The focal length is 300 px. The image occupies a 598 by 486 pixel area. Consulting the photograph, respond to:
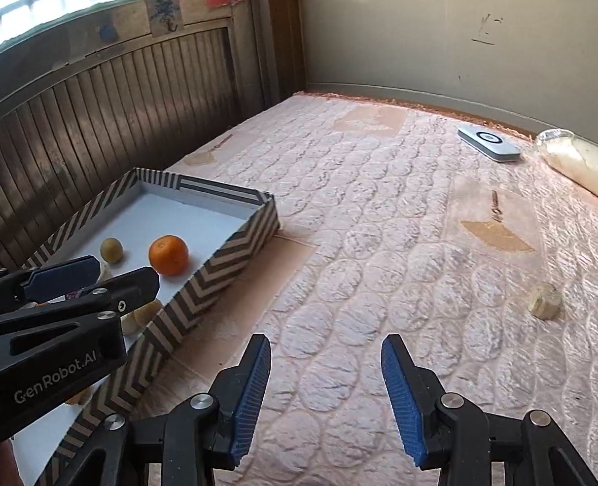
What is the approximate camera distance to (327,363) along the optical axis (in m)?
0.17

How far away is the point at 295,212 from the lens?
28.9 centimetres

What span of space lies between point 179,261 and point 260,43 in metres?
0.65

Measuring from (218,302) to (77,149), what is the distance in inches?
14.85

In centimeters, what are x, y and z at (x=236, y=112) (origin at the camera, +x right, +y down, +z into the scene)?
(-15.0, -31.1, 66.8)

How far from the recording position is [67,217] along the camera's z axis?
1.237 ft

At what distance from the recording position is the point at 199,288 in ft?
0.64

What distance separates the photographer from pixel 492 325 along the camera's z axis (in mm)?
173

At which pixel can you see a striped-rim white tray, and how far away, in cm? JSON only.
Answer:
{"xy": [220, 261], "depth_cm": 20.7}

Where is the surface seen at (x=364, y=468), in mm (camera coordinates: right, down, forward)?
(32, 115, 122)

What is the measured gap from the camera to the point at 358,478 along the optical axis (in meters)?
0.12

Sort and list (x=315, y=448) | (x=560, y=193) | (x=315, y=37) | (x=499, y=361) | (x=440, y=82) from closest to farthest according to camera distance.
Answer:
1. (x=315, y=448)
2. (x=499, y=361)
3. (x=560, y=193)
4. (x=440, y=82)
5. (x=315, y=37)

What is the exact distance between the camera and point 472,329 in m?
0.17

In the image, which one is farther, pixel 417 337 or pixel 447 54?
pixel 447 54

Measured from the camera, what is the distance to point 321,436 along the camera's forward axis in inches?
5.45

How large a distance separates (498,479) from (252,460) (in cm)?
13.7

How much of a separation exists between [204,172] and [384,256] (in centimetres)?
26.4

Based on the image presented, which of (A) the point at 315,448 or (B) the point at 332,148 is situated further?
(B) the point at 332,148

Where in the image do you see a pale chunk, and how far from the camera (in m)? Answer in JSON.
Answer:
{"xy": [544, 301], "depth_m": 0.162}
